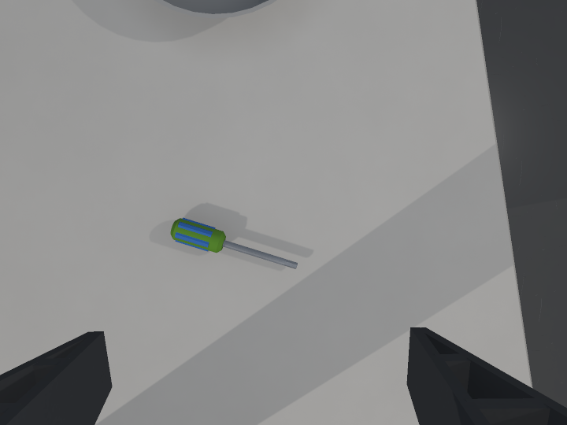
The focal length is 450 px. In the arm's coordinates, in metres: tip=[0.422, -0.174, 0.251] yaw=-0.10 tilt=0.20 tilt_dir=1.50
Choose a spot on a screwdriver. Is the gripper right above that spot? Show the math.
Screwdriver: pixel (216, 241)
Spot straight below the gripper: (283, 231)
Offset right in the picture: about -0.052 m
Offset up in the picture: about -0.003 m
Picture right, in the arm's axes = (cos(yaw), sin(yaw)) = (cos(-0.10), sin(-0.10)) = (0.995, -0.100)
Picture up, in the arm's axes = (-sin(yaw), cos(yaw)) = (0.100, 0.995)
Move = offset right * picture right + offset up * picture up = -0.052 * (0.995, -0.100) + (-0.003) * (0.100, 0.995) = (-0.052, 0.002) m
New position = tip + move = (0.422, -0.174) + (-0.052, 0.002) = (0.370, -0.172) m
Length of the move = sqrt((-0.052)^2 + 0.002^2) = 0.052 m
Lined up (within 0.02 m)? 0.052 >= 0.02, so no
